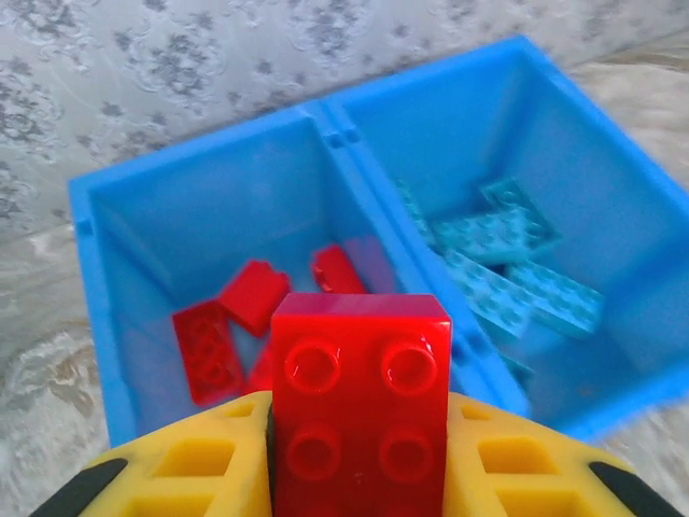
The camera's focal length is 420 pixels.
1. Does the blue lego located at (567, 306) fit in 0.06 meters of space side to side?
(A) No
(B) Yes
B
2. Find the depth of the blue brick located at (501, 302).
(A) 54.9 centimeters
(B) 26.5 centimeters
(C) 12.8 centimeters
B
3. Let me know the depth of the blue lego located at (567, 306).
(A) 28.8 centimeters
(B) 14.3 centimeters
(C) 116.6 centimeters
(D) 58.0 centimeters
A
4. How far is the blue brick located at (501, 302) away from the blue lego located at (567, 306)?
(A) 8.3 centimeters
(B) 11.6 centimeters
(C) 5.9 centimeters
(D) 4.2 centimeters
C
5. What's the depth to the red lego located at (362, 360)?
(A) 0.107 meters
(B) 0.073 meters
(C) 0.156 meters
B
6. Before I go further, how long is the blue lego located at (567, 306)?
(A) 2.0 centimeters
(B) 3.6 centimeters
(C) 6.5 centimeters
C
